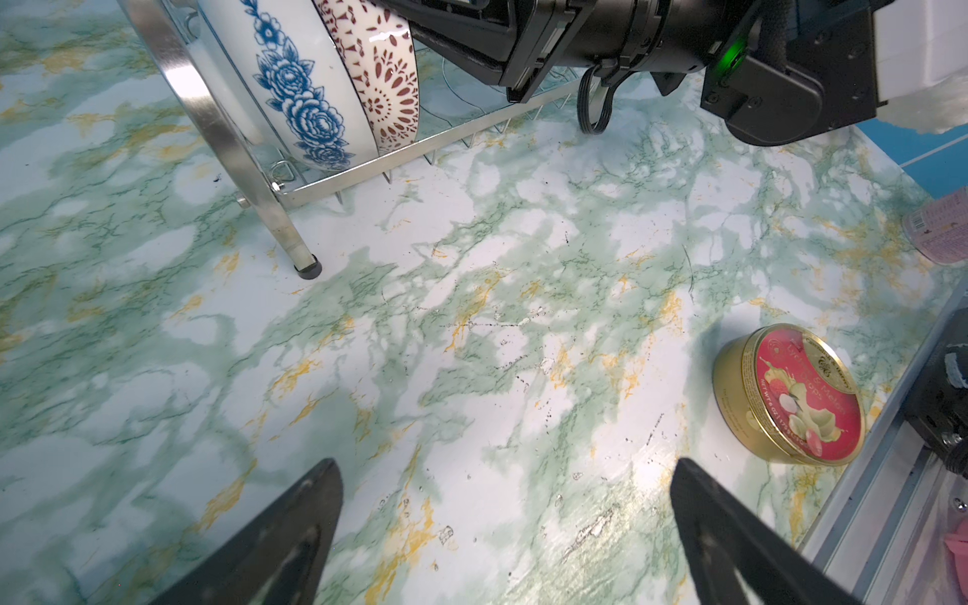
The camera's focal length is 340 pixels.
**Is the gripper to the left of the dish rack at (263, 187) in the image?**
no

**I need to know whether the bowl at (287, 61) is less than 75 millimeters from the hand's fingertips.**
no

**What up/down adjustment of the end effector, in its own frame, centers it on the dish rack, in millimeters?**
51 up

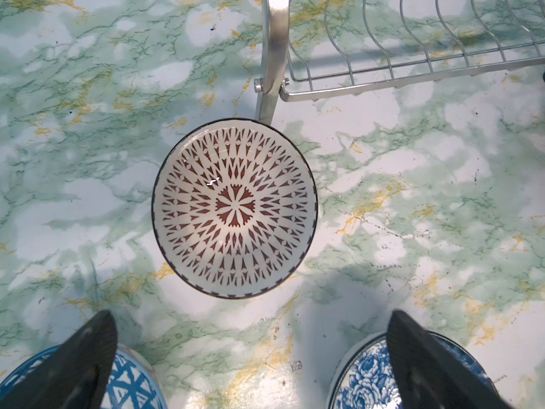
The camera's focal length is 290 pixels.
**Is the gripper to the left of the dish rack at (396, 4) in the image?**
yes

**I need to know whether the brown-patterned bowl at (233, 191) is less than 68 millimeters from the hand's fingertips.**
no

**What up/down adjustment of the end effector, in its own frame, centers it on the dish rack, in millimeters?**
91 up

